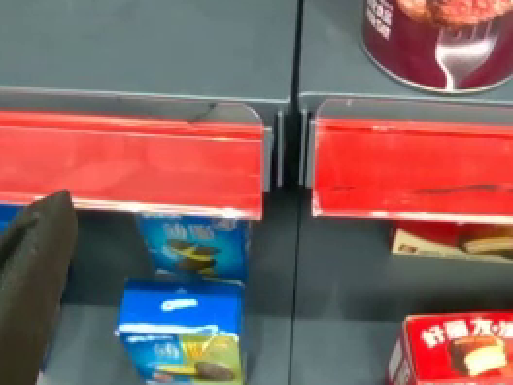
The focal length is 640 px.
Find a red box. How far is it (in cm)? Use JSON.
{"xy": [502, 362], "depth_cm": 47.6}
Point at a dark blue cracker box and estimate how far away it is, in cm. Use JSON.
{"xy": [177, 329], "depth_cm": 47.2}
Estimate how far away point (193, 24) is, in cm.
25.8
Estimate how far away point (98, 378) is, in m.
0.57
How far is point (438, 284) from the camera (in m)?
0.61
